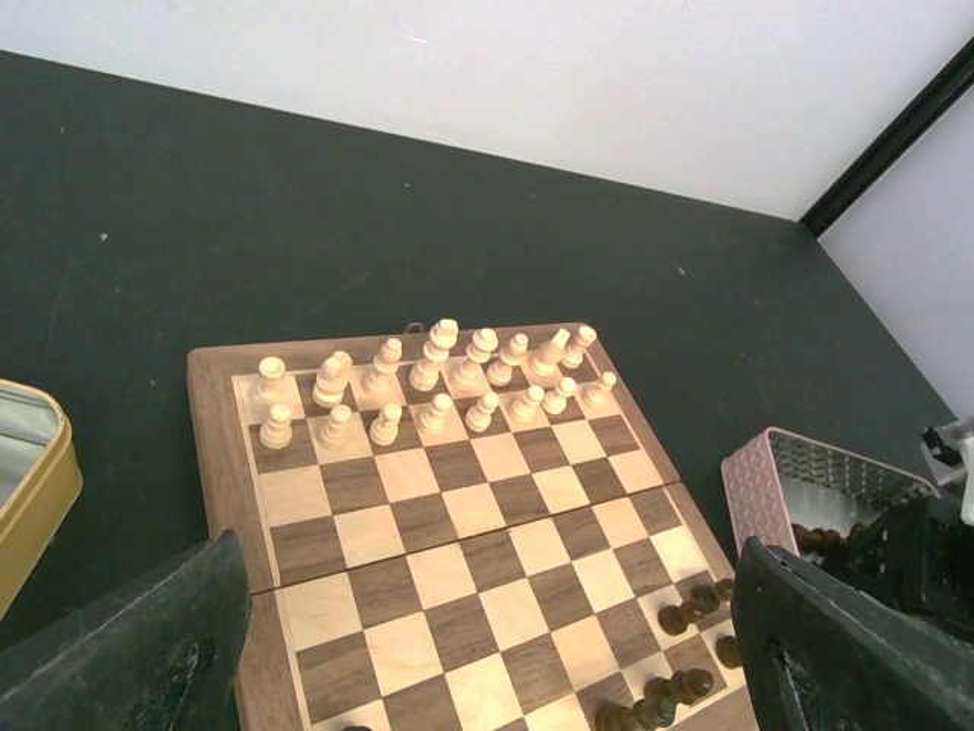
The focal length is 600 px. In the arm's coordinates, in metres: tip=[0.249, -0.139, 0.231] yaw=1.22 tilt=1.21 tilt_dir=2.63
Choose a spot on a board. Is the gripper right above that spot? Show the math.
Board: pixel (340, 526)
Going straight down, the gripper lands: below the image
Gap right in the image ~ -0.001 m
Gap up in the image ~ 0.102 m
Image right, in the arm's axes = (cos(yaw), sin(yaw)) = (cos(1.22), sin(1.22)) = (0.344, 0.939)
Image up, in the arm's axes = (-sin(yaw), cos(yaw)) = (-0.939, 0.344)
Move = gap right * image right + gap up * image up = -0.001 * (0.344, 0.939) + 0.102 * (-0.939, 0.344) = (-0.096, 0.034) m
Goal = tip + move = (0.249, -0.139) + (-0.096, 0.034) = (0.153, -0.105) m
Distance to move = sqrt((-0.096)**2 + 0.034**2) = 0.102 m
Lined up (within 0.02 m)? 0.102 >= 0.02, so no
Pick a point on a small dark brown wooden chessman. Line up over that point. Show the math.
Small dark brown wooden chessman: pixel (688, 686)
Going straight down, the gripper lands: below the image
Gap right in the image ~ 0.168 m
Gap up in the image ~ 0.039 m
Image right, in the arm's axes = (cos(yaw), sin(yaw)) = (cos(1.22), sin(1.22)) = (0.344, 0.939)
Image up, in the arm's axes = (-sin(yaw), cos(yaw)) = (-0.939, 0.344)
Move = gap right * image right + gap up * image up = 0.168 * (0.344, 0.939) + 0.039 * (-0.939, 0.344) = (0.021, 0.171) m
Goal = tip + move = (0.249, -0.139) + (0.021, 0.171) = (0.270, 0.032) m
Distance to move = sqrt(0.021**2 + 0.171**2) = 0.172 m
Lined up already (within 0.02 m)? 0.172 >= 0.02, so no
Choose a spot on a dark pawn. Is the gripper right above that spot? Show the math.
Dark pawn: pixel (725, 655)
Going straight down, the gripper lands: below the image
Gap right in the image ~ 0.220 m
Gap up in the image ~ 0.066 m
Image right, in the arm's axes = (cos(yaw), sin(yaw)) = (cos(1.22), sin(1.22)) = (0.344, 0.939)
Image up, in the arm's axes = (-sin(yaw), cos(yaw)) = (-0.939, 0.344)
Move = gap right * image right + gap up * image up = 0.220 * (0.344, 0.939) + 0.066 * (-0.939, 0.344) = (0.014, 0.229) m
Goal = tip + move = (0.249, -0.139) + (0.014, 0.229) = (0.263, 0.090) m
Distance to move = sqrt(0.014**2 + 0.229**2) = 0.229 m
Lined up (within 0.02 m)? 0.229 >= 0.02, so no
